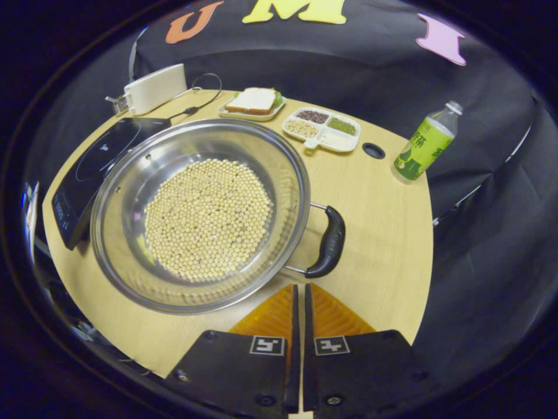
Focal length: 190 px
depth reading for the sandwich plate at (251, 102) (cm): 37.9
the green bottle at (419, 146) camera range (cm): 23.8
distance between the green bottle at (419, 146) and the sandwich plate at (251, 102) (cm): 37.7
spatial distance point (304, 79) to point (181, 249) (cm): 64.6
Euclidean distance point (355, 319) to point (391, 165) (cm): 35.8
